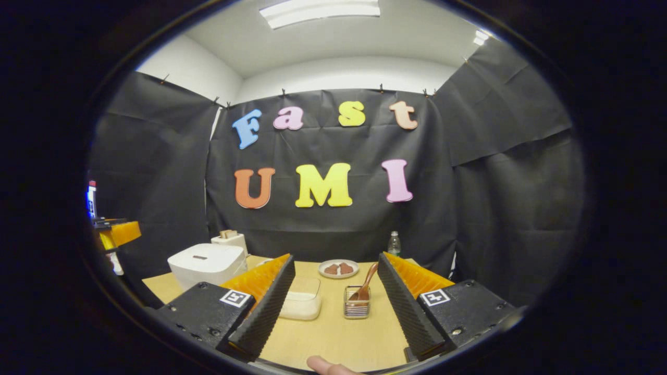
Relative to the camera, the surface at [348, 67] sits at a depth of one hundred thirty-four centimetres.
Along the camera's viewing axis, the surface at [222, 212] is ninety-three centimetres out.
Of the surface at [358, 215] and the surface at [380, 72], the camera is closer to the surface at [358, 215].
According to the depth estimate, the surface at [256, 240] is ninety-eight centimetres from the camera.
